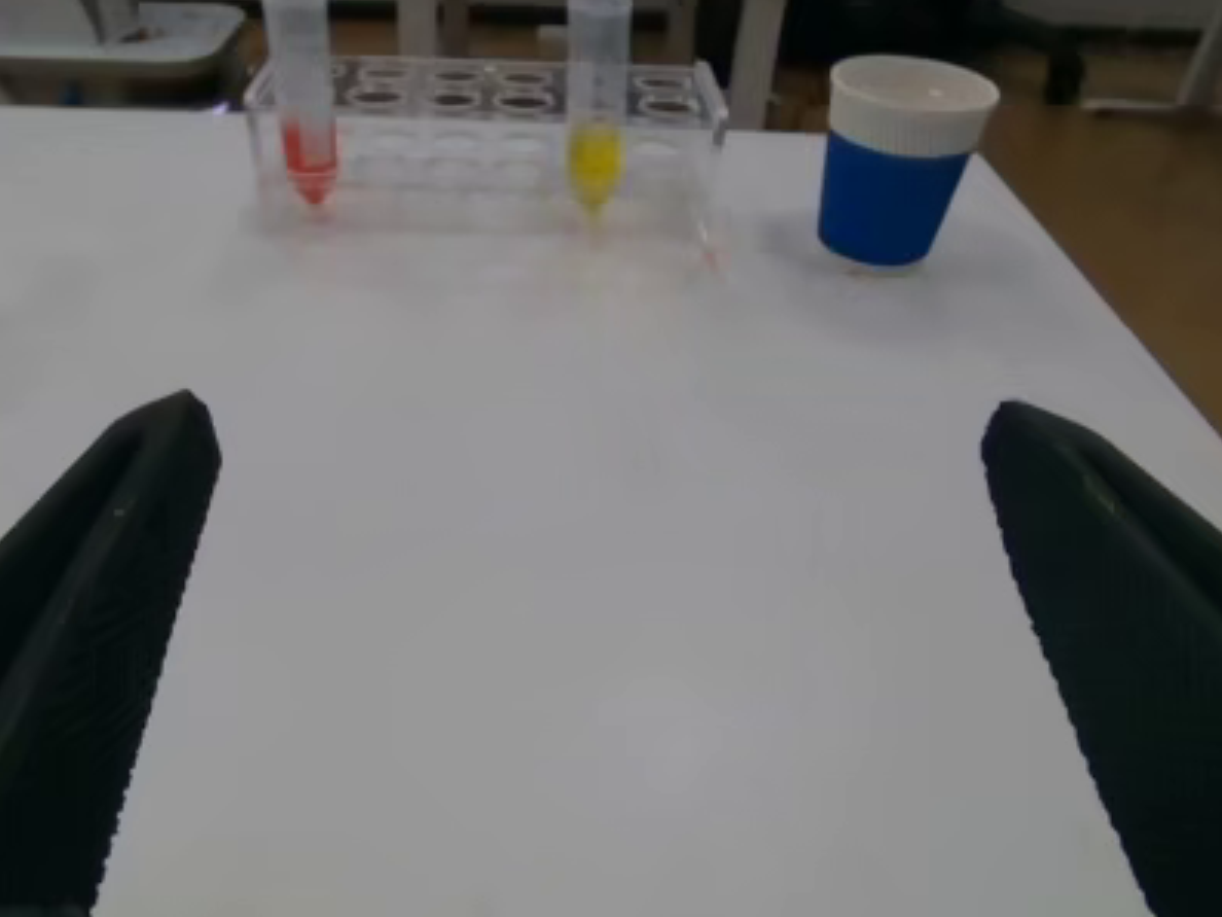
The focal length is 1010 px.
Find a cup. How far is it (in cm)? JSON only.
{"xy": [908, 103], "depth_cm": 45.6}
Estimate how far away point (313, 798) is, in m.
0.283
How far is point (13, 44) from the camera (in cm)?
208.0
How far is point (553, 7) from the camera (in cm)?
339.0
